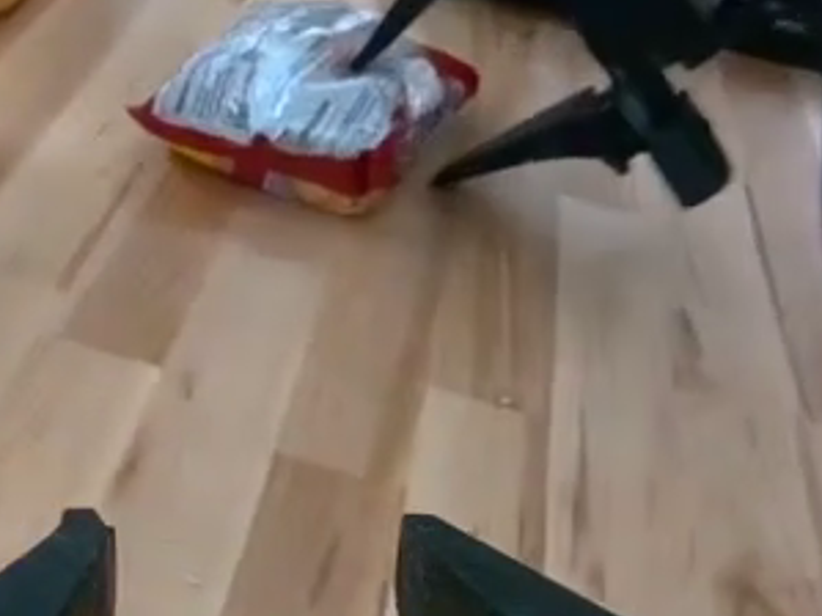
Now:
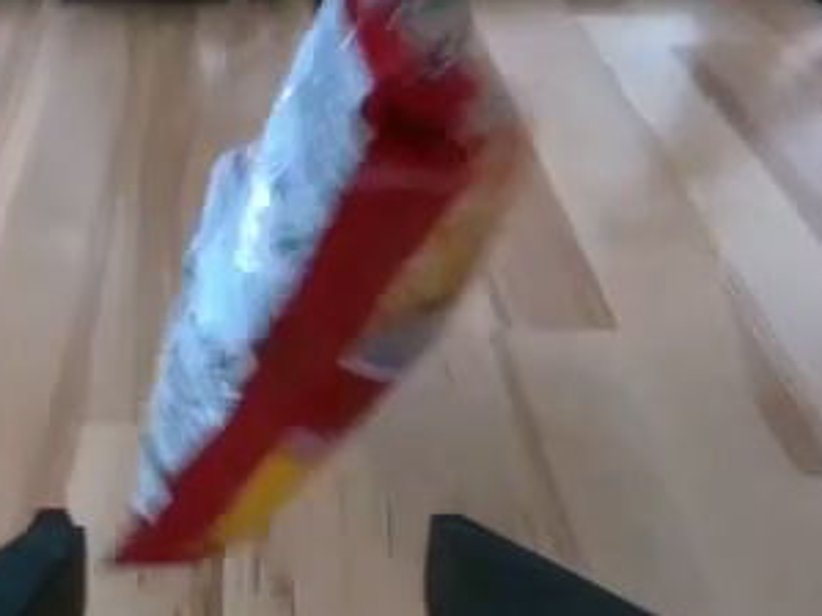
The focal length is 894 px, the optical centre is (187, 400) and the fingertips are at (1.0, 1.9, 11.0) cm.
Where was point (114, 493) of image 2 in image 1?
[455, 453]
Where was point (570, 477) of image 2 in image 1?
out of view
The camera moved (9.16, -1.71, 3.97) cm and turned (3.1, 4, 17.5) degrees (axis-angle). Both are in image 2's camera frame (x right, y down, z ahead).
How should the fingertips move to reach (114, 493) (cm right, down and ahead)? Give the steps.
Same point in image 1: (455, 453)
Lens distortion: small
Without the rotation = (455, 453) rotated by (-3.1, -4, -17.5) degrees = (400, 427)
Disparity in x = 400 − 114 = 286 px
Pixels from centre = 400 − 187 = 213 px
Depth = (focal length × move right − pixels from centre × move ahead) ÷ disparity = (894 × 9.16 − 213 × 3.97) ÷ 286 = (8189.04 − 845.61) ÷ 286 = 7343.43 ÷ 286 = 25.7 cm
Right of the camera = (x − centre x) × depth ÷ focal length = (114 − 187) × 25.7 ÷ 894 = -2.1 cm
Down from the camera = (y − centre y) × depth ÷ focal length = (493 − 400) × 25.7 ÷ 894 = 2.7 cm
Offset = (right, down, depth) − fingertips = (-2.1, 2.7, 25.7) − (1.0, 1.9, 11.0) = (-3.1, 0.8, 14.7) cm
Between the fingers? no
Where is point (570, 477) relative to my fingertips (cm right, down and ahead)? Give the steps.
Same point in image 1: out of view, so can't triangulate
Depth ≈ 25.5 cm
Right of the camera = (x − centre x) × depth ÷ focal length = (570 − 187) × 25.5 ÷ 894 = 10.9 cm
Down from the camera = (y − centre y) × depth ÷ focal length = (477 − 400) × 25.5 ÷ 894 = 2.2 cm
Offset = (right, down, depth) − fingertips = (10.9, 2.2, 25.5) − (1.0, 1.9, 11.0) = (9.9, 0.3, 14.5) cm
Between the fingers? no
